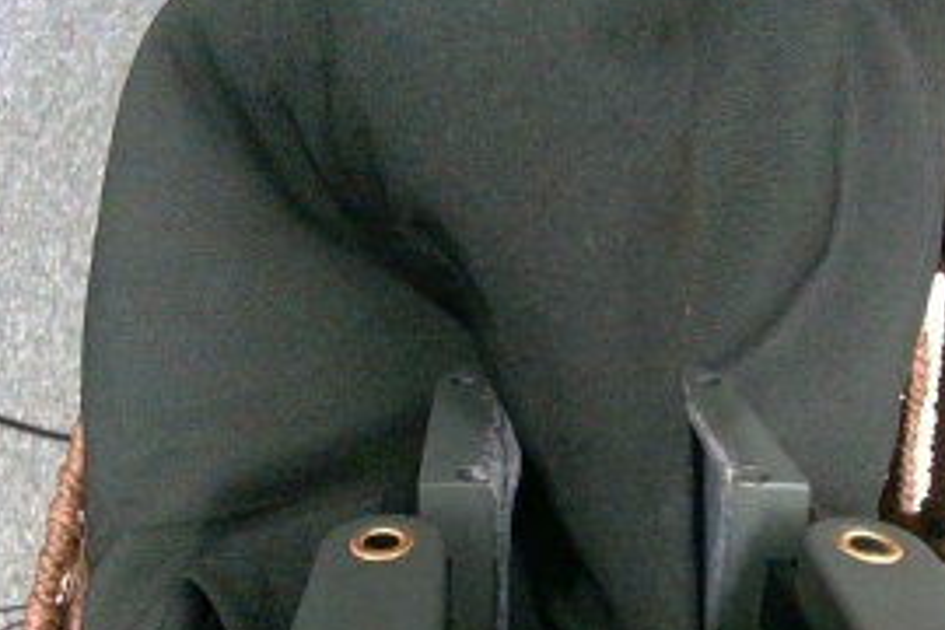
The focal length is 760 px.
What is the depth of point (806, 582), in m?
0.068
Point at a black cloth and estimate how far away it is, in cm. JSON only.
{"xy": [565, 169], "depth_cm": 7.8}
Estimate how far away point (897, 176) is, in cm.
10.1
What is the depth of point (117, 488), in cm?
10.4
